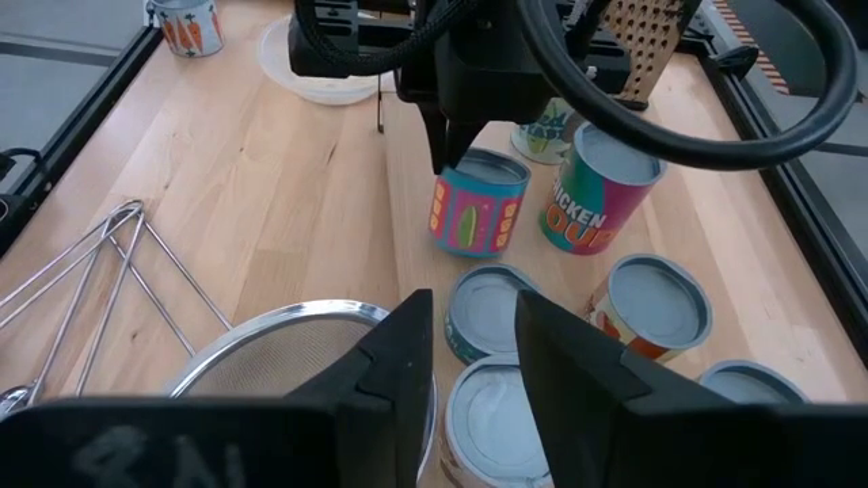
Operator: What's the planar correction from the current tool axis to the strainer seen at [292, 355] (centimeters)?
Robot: 10.8 centimeters left; 12.3 centimeters down.
